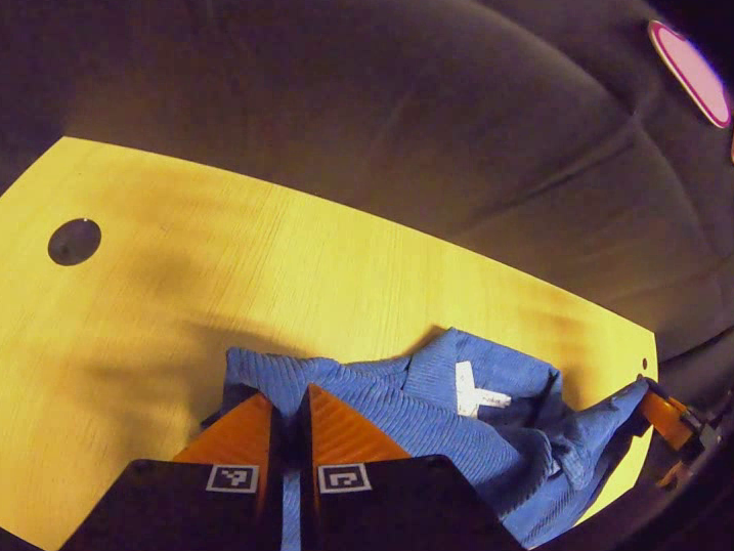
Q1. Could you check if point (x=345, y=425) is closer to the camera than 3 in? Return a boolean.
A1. False

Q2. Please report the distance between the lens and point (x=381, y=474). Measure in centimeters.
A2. 7.6 cm

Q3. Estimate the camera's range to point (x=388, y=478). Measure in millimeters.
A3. 74 mm

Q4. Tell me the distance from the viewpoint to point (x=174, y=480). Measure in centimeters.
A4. 6.0 cm

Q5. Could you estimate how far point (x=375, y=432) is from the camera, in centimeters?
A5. 10.6 cm

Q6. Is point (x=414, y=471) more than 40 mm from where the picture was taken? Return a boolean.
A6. True

